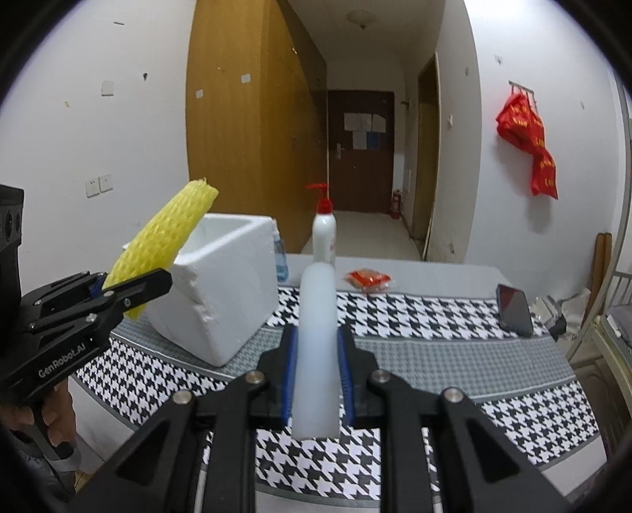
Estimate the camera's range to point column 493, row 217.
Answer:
around 3.6 feet
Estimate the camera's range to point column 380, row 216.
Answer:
around 12.1 feet
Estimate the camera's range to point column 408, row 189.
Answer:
around 9.8 feet
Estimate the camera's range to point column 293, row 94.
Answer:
around 5.6 feet
